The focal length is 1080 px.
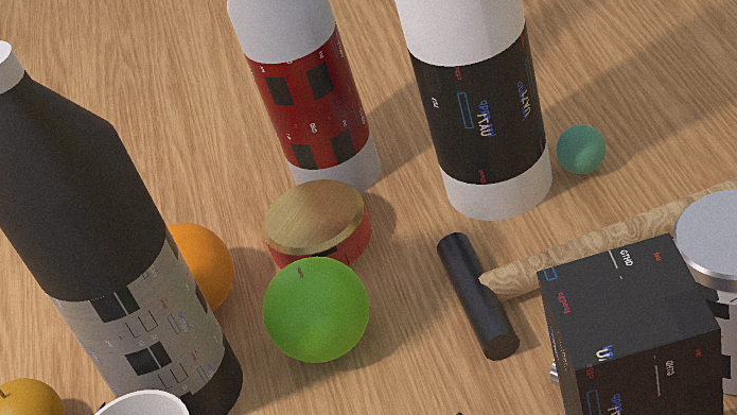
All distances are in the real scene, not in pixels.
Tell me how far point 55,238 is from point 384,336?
265 millimetres

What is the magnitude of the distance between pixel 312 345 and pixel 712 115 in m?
0.388

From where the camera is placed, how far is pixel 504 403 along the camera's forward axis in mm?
733

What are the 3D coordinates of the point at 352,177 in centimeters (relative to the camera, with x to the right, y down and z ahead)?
(-1.3, -2.5, 90.8)

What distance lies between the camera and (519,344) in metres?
0.754

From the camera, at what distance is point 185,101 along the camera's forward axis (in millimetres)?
1087

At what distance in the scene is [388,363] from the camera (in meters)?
0.783

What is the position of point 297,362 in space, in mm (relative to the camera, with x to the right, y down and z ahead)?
(-53, 115, 805)

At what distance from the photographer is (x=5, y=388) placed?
0.783m

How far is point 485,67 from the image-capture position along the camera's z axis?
2.490 feet

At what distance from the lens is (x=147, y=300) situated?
69.3 cm

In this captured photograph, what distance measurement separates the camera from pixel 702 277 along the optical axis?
24.74 inches

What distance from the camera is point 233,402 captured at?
79.0 centimetres

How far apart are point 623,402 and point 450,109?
0.305 m

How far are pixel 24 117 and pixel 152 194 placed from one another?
0.381m

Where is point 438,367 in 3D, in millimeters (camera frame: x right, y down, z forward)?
(50, 114, 769)
